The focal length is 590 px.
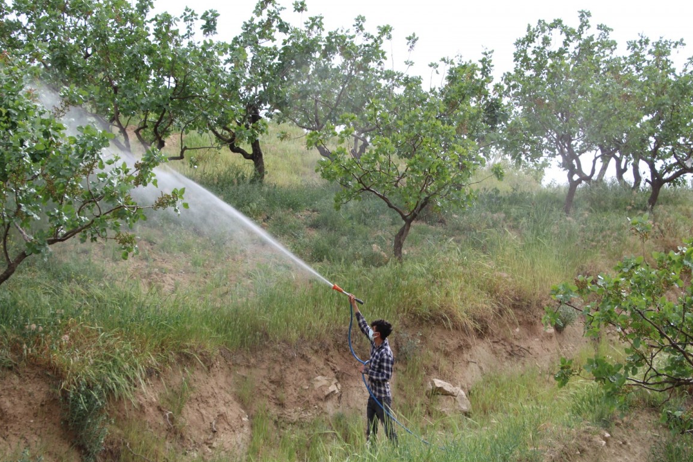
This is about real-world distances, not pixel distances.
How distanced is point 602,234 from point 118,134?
1104 cm

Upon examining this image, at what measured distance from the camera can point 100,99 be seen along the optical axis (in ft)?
36.7

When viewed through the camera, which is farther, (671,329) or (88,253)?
(88,253)

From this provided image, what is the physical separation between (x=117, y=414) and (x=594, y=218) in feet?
38.6

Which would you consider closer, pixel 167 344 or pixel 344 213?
pixel 167 344

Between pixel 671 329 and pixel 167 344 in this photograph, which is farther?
pixel 167 344

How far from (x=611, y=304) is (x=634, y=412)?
8.17ft

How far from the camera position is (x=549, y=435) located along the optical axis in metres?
6.79

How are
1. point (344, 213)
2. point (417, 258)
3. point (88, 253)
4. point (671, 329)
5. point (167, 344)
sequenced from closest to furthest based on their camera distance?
1. point (671, 329)
2. point (167, 344)
3. point (88, 253)
4. point (417, 258)
5. point (344, 213)

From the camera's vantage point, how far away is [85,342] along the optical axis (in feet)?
22.2

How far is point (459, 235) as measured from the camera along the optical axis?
12880 millimetres

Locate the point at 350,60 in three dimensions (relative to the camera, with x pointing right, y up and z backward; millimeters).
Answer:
(102, 4108, -14085)

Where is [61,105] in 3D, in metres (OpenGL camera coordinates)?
(-3.89, 1.72, -8.04)

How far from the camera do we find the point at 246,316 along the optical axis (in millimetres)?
8365

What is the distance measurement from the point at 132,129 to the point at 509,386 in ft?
38.8

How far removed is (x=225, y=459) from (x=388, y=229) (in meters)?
6.93

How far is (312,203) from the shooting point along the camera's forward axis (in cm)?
1360

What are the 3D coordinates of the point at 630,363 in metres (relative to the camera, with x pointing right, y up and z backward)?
(2.84, -1.33, -5.85)

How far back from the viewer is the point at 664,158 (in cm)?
1500

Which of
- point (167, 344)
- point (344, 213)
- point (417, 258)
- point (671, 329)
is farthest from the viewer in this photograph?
point (344, 213)

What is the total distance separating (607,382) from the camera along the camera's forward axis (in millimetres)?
5714

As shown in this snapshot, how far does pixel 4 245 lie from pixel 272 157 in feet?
36.7

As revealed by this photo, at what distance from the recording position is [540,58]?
16106mm
